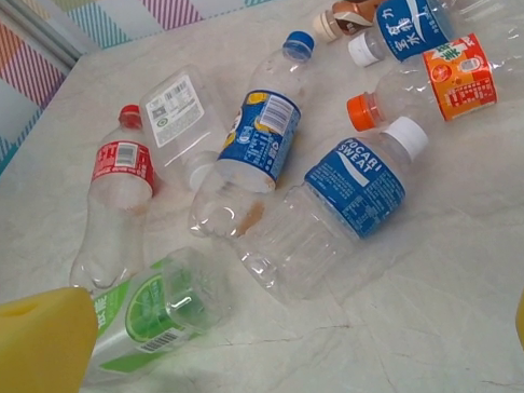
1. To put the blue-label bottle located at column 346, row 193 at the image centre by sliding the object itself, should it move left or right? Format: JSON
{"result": "left"}
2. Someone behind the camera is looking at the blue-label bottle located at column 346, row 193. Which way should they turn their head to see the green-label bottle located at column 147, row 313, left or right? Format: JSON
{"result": "left"}
